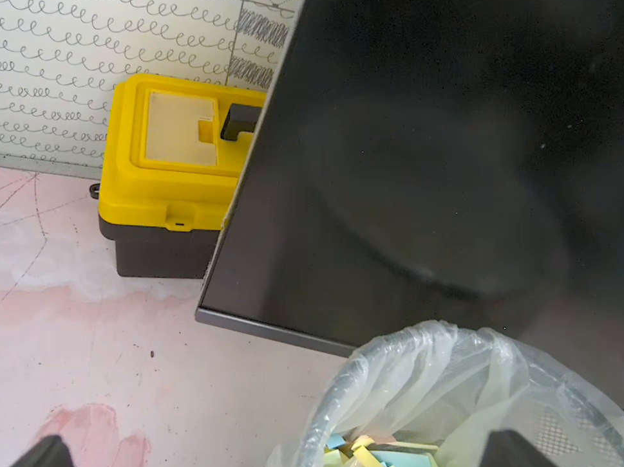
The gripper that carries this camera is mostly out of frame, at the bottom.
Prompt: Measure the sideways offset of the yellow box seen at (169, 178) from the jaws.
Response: 103mm to the left.

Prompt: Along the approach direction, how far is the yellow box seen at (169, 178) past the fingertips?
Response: 312mm.

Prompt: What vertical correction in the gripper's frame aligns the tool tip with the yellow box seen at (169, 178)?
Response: 68mm down.

